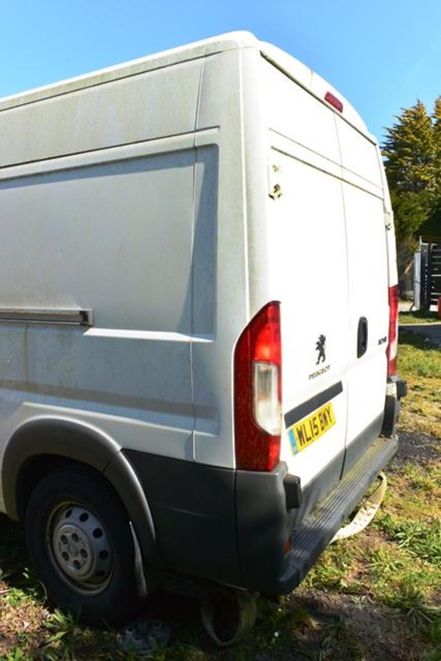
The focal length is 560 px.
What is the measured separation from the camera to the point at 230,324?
2.15m

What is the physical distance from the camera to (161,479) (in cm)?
236

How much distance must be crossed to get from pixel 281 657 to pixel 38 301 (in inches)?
77.9

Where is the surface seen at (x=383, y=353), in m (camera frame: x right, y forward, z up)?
(1.08, 3.73, -0.15)

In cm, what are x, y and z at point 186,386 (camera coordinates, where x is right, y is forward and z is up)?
(-13, 226, -22)

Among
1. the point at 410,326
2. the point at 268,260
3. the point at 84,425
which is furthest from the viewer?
the point at 410,326

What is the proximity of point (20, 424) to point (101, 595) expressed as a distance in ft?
2.98

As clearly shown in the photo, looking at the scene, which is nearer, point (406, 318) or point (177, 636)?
point (177, 636)

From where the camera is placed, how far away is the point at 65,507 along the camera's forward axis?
278 cm

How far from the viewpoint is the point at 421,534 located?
137 inches

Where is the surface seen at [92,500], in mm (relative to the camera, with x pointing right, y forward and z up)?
(-593, 2607, -783)

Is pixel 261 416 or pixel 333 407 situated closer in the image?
pixel 261 416

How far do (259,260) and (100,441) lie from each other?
107 centimetres

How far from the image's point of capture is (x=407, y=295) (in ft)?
77.1

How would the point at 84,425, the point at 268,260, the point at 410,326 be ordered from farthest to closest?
the point at 410,326 → the point at 84,425 → the point at 268,260

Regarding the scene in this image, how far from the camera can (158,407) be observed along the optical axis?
234 cm

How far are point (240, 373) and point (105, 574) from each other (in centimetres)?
129

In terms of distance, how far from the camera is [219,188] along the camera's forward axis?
2152 mm

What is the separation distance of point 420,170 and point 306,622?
1642 inches

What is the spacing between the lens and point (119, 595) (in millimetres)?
2621

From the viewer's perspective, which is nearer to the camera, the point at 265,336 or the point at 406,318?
the point at 265,336

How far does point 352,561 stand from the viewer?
3.24 meters

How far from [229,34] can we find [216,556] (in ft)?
6.74
